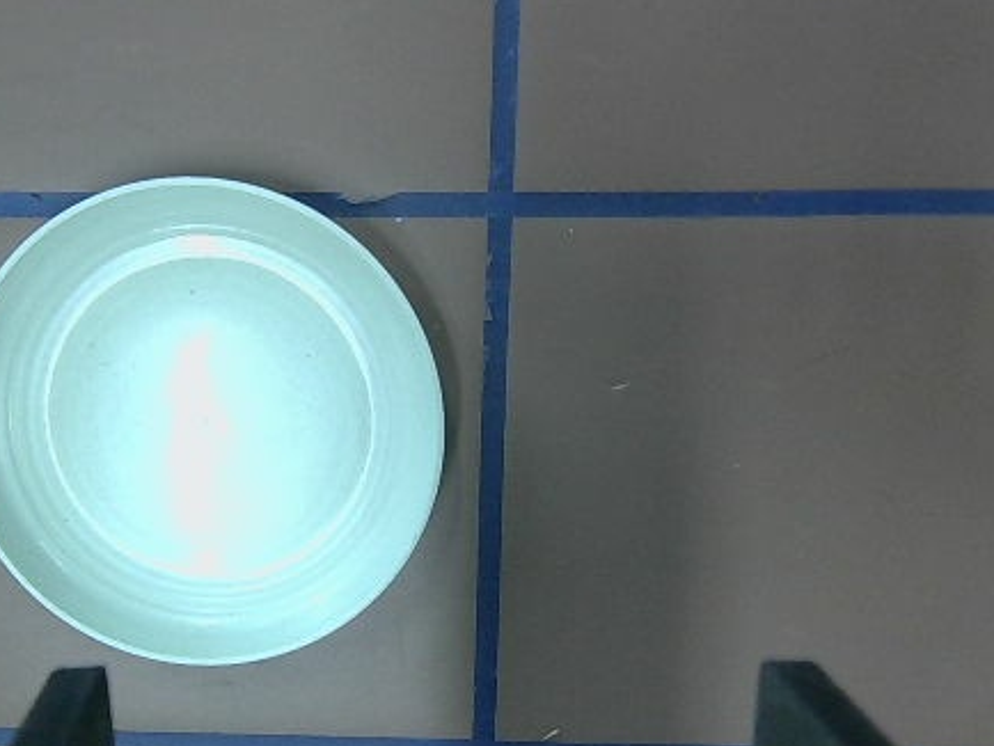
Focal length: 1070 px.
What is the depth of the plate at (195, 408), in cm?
43.2
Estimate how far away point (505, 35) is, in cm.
41.0
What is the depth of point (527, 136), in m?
0.42
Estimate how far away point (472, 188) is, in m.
0.42
